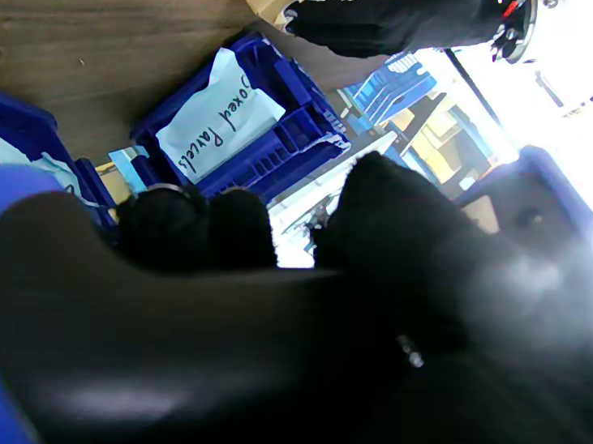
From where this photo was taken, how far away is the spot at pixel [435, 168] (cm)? Approx. 112.6 centimeters.
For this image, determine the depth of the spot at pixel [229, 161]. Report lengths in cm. Approx. 47.6 centimeters.
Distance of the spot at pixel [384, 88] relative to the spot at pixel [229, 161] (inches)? Approx. 30.4 inches.
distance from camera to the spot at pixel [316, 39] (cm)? Approx. 43.1 centimeters.
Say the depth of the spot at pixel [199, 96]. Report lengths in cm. Approx. 46.4 centimeters.
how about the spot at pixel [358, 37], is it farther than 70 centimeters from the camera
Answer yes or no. No.
